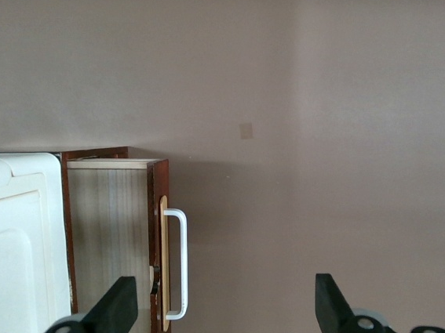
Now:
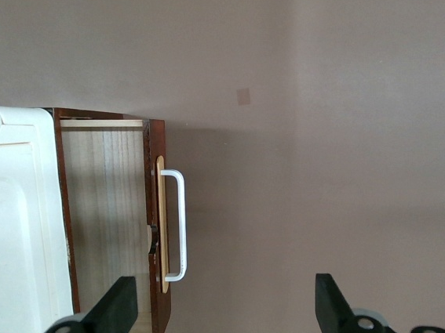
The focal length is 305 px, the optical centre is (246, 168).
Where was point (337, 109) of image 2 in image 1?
[338, 144]
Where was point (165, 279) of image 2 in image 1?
[166, 317]
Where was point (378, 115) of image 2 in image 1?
[379, 150]
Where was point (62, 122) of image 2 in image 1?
[68, 164]
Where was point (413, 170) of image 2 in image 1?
[415, 204]
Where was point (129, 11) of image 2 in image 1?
[135, 48]
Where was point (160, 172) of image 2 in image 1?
[163, 212]
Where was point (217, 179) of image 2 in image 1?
[220, 212]
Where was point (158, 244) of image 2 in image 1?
[159, 283]
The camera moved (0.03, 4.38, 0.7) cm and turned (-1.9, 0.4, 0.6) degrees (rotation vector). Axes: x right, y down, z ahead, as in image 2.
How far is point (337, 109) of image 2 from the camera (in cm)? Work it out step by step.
In image 1: (338, 144)
Lens distortion: small
With the camera's turn undone = (338, 144) rotated by (1.9, -0.4, -0.6) degrees = (336, 133)
Shift in y = 133 - 109 = 24 px
Pixels from centre = 133 - 168 = -35 px
Depth = (focal length * move down - pixels from centre * move ahead) / shift = (305 * 4.38 - (-35) * 0.7) / 24 = (1335.9 - (-24.5)) / 24 = 1360.4 / 24 = 56.7 cm
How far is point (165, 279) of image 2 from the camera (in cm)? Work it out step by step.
In image 1: (166, 317)
Lens distortion: small
With the camera's turn undone = (166, 317) rotated by (1.9, -0.4, -0.6) degrees = (166, 306)
Shift in y = 306 - 279 = 27 px
Pixels from centre = 306 - 168 = 138 px
Depth = (focal length * move down - pixels from centre * move ahead) / shift = (305 * 4.38 - 138 * 0.7) / 27 = (1335.9 - 96.6) / 27 = 1239.3 / 27 = 45.9 cm
